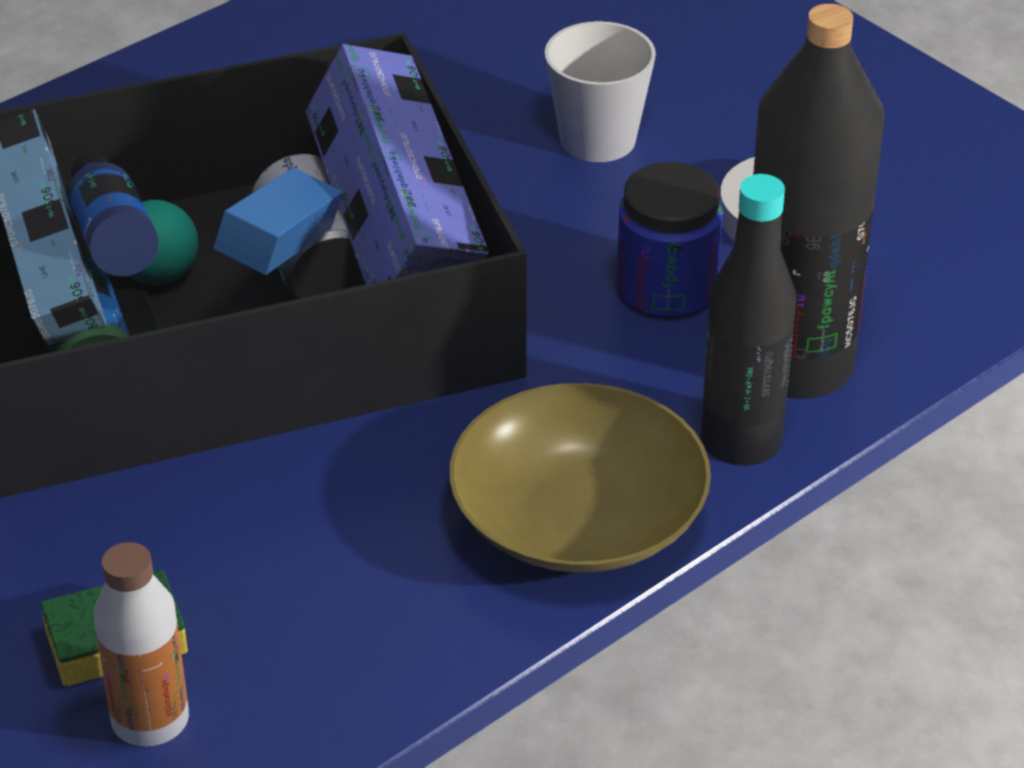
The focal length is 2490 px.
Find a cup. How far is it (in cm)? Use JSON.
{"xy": [599, 87], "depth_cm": 201.7}
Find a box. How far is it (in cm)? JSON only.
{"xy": [391, 167], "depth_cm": 185.2}
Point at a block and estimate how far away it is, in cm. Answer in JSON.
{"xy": [278, 220], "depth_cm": 180.3}
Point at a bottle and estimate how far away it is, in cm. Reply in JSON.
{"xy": [823, 193], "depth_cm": 173.6}
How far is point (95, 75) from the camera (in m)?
2.178
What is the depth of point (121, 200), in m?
1.803
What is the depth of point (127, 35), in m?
3.555
